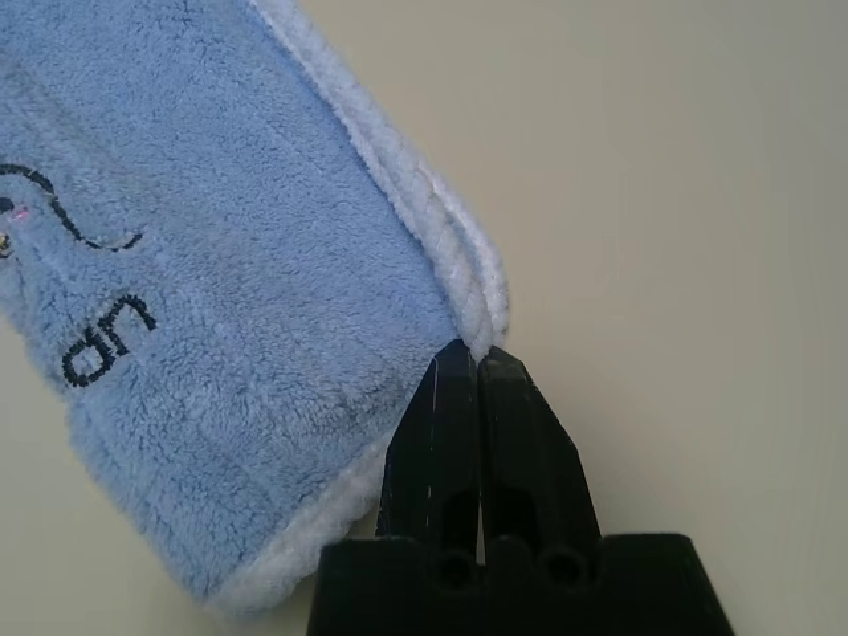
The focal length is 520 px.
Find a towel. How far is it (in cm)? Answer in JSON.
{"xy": [240, 270], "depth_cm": 12.0}
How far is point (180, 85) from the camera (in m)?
0.130
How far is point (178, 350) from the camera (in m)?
0.113
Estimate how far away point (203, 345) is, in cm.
11.4
